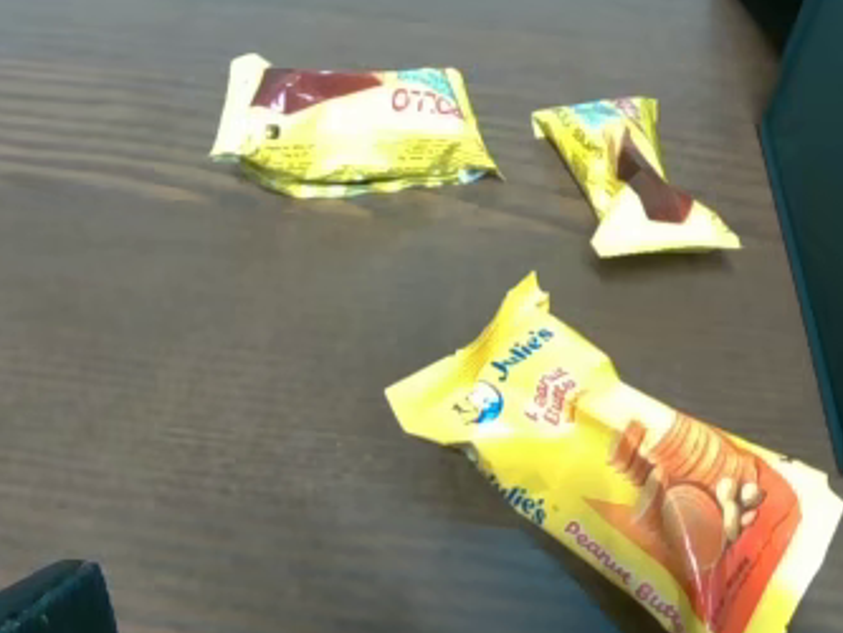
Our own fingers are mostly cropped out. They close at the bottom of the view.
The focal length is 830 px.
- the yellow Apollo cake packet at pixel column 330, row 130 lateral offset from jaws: 56 millimeters left
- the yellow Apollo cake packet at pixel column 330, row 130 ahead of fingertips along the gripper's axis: 227 millimeters
